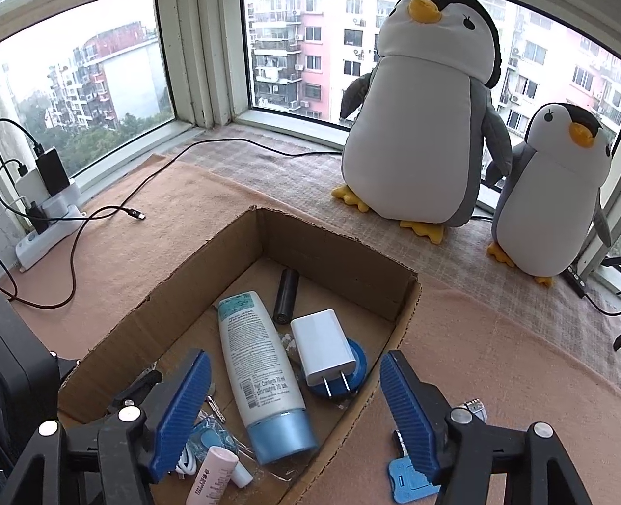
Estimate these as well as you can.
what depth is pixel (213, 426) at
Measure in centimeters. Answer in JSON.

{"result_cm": 17.7}

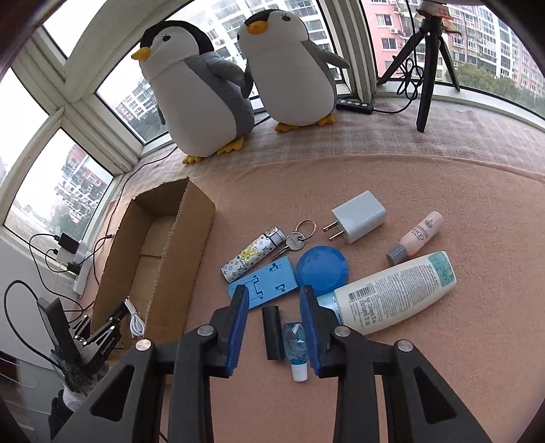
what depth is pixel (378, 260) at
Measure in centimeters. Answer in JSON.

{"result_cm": 18.5}

